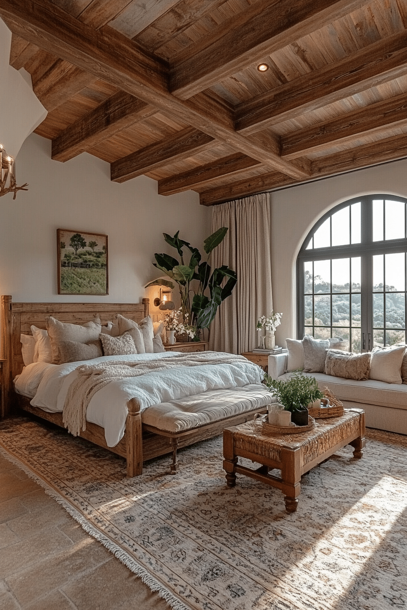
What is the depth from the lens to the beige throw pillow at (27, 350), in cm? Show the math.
Edge pixels: (21, 333), (26, 366)
Real size parallel to the image plane: about 38.1 cm
Size in the image = sqrt((26 - 21)^2 + (366 - 333)^2) = 33 px
Focal length: about 410 px
Distance from the camera = focal length * real size / size in the image = 410 * 38.1 / 33 = 473.4 cm
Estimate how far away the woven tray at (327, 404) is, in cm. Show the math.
Edge pixels: (308, 408), (344, 408)
Real size parallel to the image plane: about 26.7 cm
Size in the image = 344 - 308 = 36 px
Distance from the camera = focal length * real size / size in the image = 410 * 26.7 / 36 = 304.1 cm
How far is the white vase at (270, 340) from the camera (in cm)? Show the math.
Edge pixels: (270, 330), (270, 349)
Real size parallel to the image plane: about 27.4 cm
Size in the image = 349 - 330 = 19 px
Distance from the camera = focal length * real size / size in the image = 410 * 27.4 / 19 = 591.3 cm
